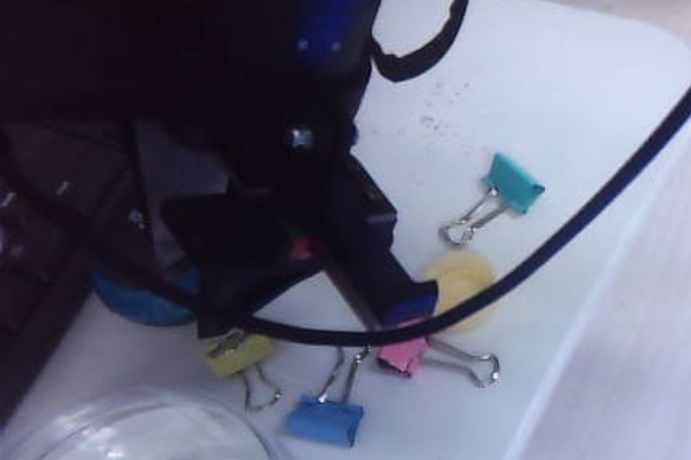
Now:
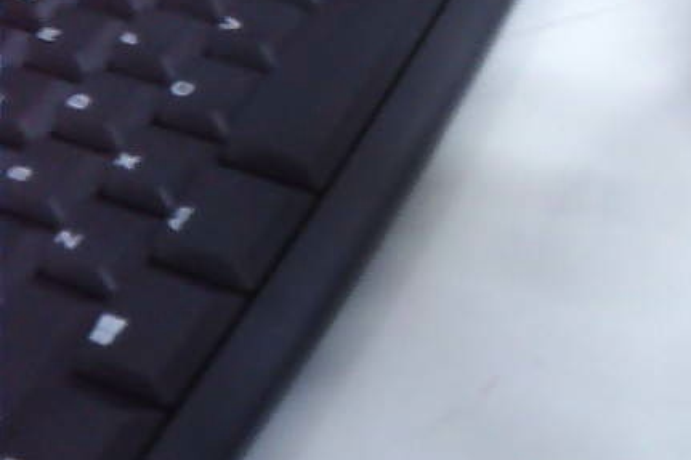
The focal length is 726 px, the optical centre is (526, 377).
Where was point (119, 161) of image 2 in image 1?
out of view
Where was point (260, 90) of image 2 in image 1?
out of view
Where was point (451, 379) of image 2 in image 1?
out of view
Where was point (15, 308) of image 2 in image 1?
out of view
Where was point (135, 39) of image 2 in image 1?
out of view
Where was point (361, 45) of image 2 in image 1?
out of view
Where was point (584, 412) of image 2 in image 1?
out of view
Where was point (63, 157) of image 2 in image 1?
out of view
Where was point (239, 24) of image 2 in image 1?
out of view
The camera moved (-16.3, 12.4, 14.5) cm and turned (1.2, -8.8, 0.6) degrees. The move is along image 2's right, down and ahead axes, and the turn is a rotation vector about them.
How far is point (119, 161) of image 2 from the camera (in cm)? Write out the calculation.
In image 1: out of view, so can't triangulate
Depth ~ 14.2 cm
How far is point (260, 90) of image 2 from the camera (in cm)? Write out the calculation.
In image 1: out of view, so can't triangulate
Depth ~ 14.7 cm
